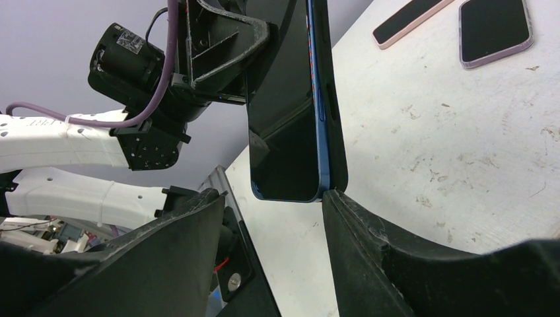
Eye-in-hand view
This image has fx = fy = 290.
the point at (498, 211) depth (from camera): 26.4cm
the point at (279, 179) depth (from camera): 17.3cm
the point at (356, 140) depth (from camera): 45.6cm
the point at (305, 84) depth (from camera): 15.3cm
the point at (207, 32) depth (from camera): 23.7cm
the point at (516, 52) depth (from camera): 34.2cm
